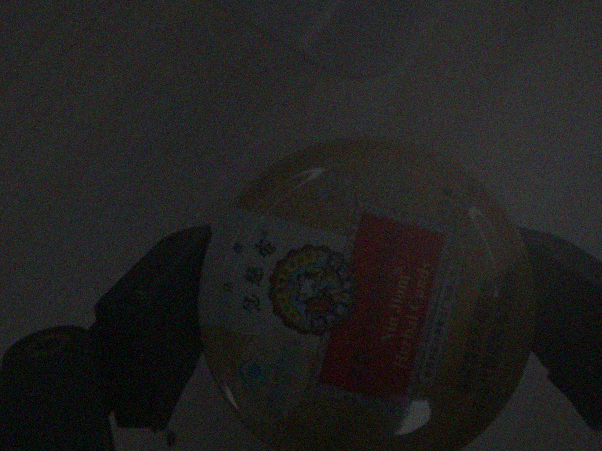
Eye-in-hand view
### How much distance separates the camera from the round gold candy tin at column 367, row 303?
Estimated at 3.1 inches.

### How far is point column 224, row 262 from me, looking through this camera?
3.3 inches or so.

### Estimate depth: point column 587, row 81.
Maybe 7.2 inches.

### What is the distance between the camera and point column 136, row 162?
7.1 inches, roughly.

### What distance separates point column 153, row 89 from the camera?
About 7.3 inches.

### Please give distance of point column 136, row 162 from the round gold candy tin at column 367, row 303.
The distance is about 5.4 inches.

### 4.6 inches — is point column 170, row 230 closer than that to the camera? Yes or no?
no

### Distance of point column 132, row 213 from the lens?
Depth: 7.0 inches.

